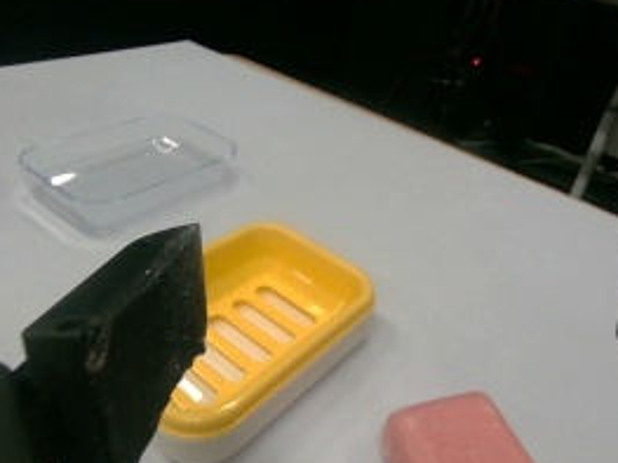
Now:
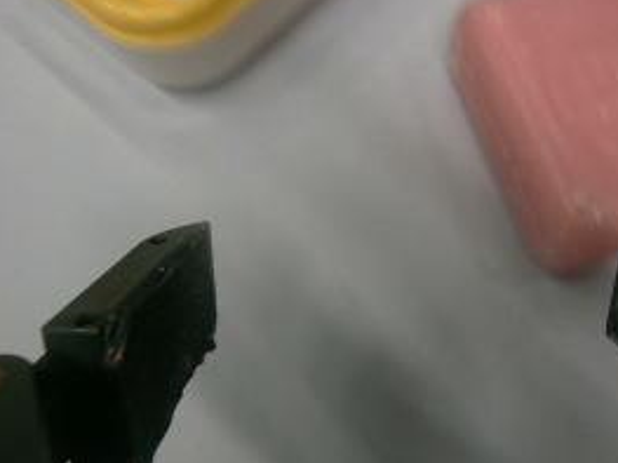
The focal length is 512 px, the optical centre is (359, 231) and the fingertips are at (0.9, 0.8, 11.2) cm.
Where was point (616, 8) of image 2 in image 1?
[482, 418]
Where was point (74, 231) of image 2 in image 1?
out of view
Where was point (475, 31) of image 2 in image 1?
[398, 431]
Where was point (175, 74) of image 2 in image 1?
[196, 458]
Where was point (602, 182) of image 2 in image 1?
out of view
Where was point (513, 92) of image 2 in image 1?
out of view
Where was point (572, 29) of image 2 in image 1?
[457, 431]
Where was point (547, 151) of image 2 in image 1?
out of view
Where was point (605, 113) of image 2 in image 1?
out of view
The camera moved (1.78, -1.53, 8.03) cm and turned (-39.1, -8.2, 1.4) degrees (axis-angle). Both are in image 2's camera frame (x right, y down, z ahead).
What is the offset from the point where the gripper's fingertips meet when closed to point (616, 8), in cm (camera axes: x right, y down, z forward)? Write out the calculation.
Match in image 1: (482, 418)
Lens distortion: small
With the camera's turn undone = (482, 418) rotated by (39.1, 8.2, -1.4) degrees = (565, 50)
Disparity in x = 565 − 616 = -51 px
Pixels from centre = 565 − 359 = 206 px
Depth = (focal length × move right − pixels from centre × move ahead) ÷ disparity = (512 × 1.78 − 206 × 8.03) ÷ (-51) = (911.36 − 1654.18) ÷ (-51) = -742.82 ÷ (-51) = 14.6 cm
Right of the camera = (x − centre x) × depth ÷ focal length = (616 − 359) × 14.6 ÷ 512 = 7.3 cm
Down from the camera = (y − centre y) × depth ÷ focal length = (8 − 231) × 14.6 ÷ 512 = -6.4 cm
From the fingertips = (right, down, depth) − fingertips = (7.3, -6.4, 14.6) − (0.9, 0.8, 11.2) = (6.4, -7.2, 3.4) cm
If I closed now, would that point be between the fingertips? no
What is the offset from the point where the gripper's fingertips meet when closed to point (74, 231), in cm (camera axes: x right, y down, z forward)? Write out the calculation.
Match in image 1: out of view, so can't triangulate
Estimated depth ≈ 14.6 cm
Right of the camera = (x − centre x) × depth ÷ focal length = (74 − 359) × 14.6 ÷ 512 = -8.1 cm
Down from the camera = (y − centre y) × depth ÷ focal length = (231 − 231) × 14.6 ÷ 512 = 0.0 cm
From the fingertips = (right, down, depth) − fingertips = (-8.1, 0.0, 14.6) − (0.9, 0.8, 11.2) = (-9.0, -0.8, 3.4) cm
If I closed now, would that point be between the fingertips? no
